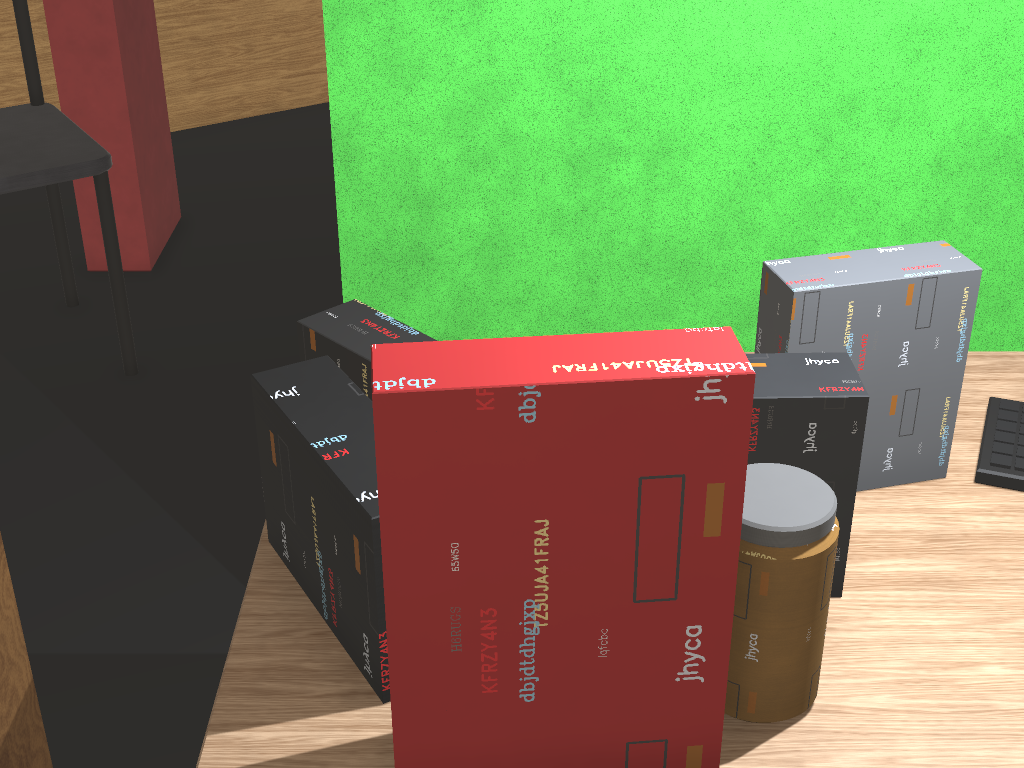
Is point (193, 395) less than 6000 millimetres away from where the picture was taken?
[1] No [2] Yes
[2]
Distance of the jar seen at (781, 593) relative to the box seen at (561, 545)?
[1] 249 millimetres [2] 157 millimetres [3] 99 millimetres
[2]
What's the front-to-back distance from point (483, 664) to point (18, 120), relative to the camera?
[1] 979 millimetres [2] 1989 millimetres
[2]
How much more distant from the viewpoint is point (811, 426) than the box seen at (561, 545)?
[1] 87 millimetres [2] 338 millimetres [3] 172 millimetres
[3]
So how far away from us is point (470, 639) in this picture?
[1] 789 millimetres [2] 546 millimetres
[1]
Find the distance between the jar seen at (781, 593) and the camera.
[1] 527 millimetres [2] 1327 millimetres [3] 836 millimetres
[3]
